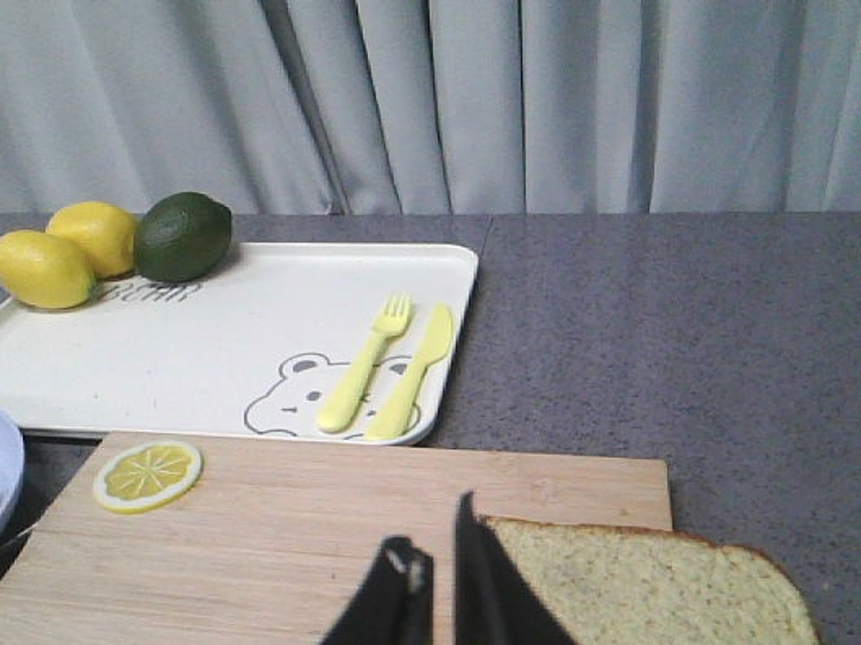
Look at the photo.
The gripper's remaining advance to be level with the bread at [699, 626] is 172 mm.
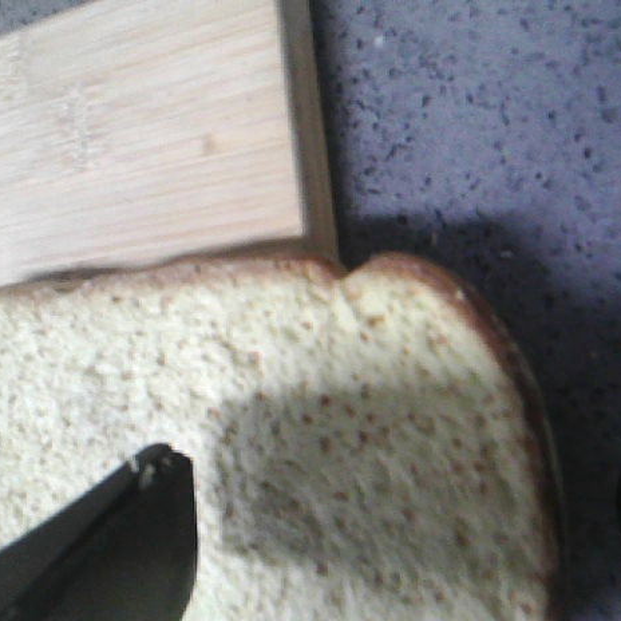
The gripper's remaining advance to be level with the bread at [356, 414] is 19 mm.
